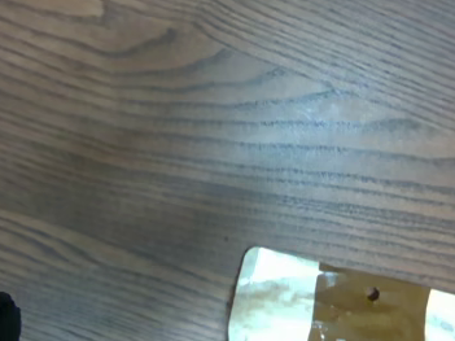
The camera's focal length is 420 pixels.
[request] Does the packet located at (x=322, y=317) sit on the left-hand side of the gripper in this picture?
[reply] no
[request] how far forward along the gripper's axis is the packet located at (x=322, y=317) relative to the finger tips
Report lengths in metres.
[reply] Something like 0.112 m.
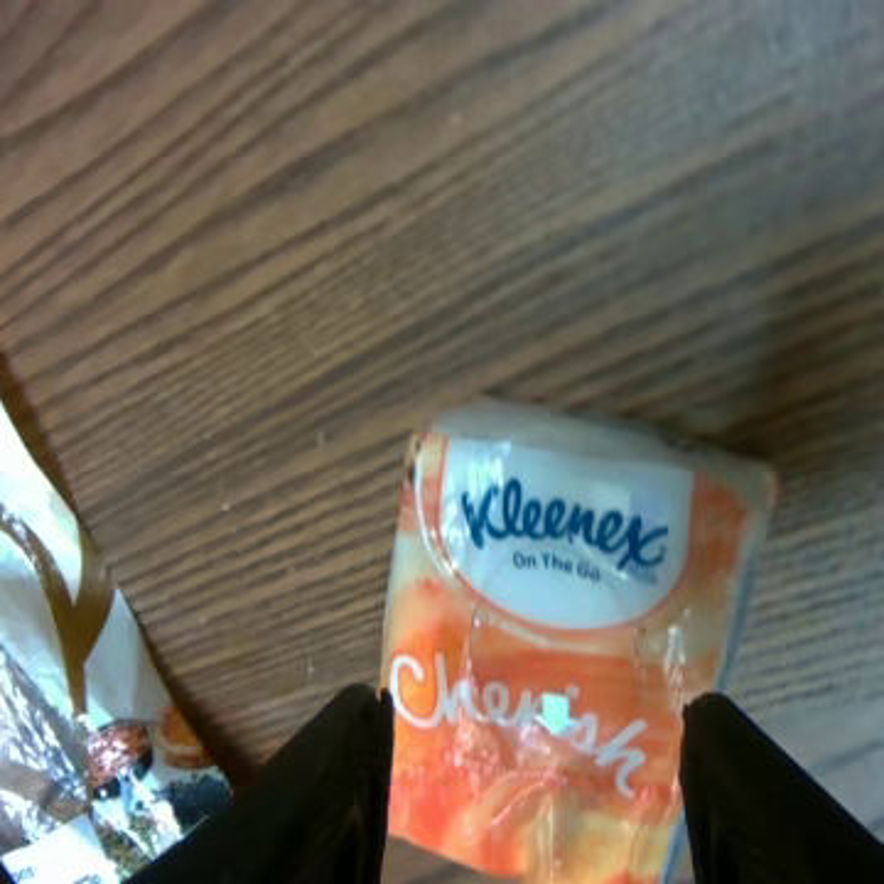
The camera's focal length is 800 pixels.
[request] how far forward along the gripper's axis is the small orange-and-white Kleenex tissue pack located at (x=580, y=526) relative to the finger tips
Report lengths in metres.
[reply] Something like 0.022 m.
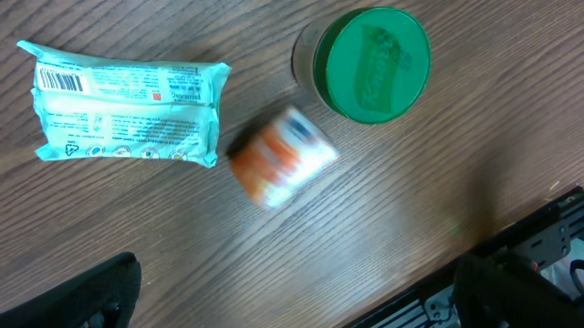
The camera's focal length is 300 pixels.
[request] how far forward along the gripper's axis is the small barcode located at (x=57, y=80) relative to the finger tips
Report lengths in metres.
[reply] Something like 0.124 m.
